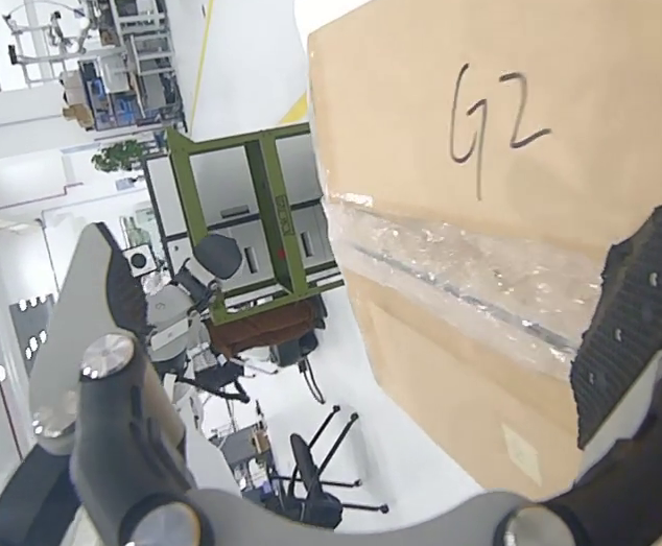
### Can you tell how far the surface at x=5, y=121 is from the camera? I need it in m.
around 5.076 m

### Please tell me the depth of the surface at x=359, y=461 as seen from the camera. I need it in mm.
around 3534 mm

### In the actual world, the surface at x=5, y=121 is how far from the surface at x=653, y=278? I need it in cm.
around 623.4 cm

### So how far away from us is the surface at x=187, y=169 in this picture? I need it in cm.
around 177.4 cm

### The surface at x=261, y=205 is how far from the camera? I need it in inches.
around 80.3 in

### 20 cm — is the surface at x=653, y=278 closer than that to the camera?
yes

